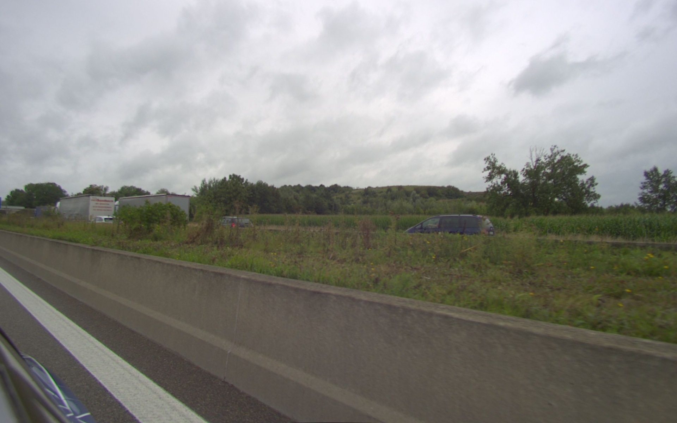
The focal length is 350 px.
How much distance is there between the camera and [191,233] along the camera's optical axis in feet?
30.3

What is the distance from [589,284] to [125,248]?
22.3ft

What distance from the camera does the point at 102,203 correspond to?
39.2 m

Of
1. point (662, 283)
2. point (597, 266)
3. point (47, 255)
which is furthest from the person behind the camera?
point (47, 255)

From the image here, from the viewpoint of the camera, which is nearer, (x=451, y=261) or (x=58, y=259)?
(x=451, y=261)

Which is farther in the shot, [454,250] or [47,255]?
[47,255]

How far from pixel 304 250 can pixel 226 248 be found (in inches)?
65.3

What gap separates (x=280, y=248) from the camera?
5.86 metres

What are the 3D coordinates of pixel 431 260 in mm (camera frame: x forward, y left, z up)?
(4363, -1217, -602)

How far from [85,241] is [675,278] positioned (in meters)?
9.29

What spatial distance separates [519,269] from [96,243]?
755 centimetres

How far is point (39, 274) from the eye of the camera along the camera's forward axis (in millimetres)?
8391

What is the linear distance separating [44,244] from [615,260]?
1141 cm

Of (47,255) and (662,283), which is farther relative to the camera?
(47,255)

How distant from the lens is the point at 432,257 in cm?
454

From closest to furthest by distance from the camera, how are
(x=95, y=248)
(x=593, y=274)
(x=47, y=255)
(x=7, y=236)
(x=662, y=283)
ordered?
(x=662, y=283)
(x=593, y=274)
(x=95, y=248)
(x=47, y=255)
(x=7, y=236)

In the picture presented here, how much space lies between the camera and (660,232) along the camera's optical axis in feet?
85.3

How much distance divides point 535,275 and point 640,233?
3192 cm

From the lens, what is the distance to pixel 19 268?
1010 cm

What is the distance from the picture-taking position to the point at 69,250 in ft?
23.5

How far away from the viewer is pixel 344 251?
5285 mm

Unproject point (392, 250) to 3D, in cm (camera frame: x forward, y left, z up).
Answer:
(547, -92, -60)

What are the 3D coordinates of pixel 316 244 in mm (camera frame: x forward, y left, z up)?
(6347, 294, -595)
